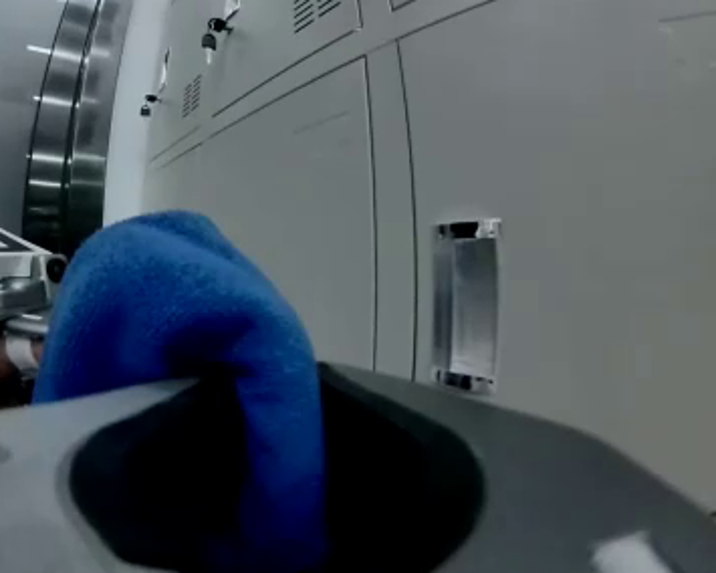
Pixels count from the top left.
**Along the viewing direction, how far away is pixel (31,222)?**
15.8 in or so.

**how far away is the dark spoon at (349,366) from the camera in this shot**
There isn't a dark spoon in this view.

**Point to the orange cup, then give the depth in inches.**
This image doesn't seem to have an orange cup in it.

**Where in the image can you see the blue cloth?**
(180,325)

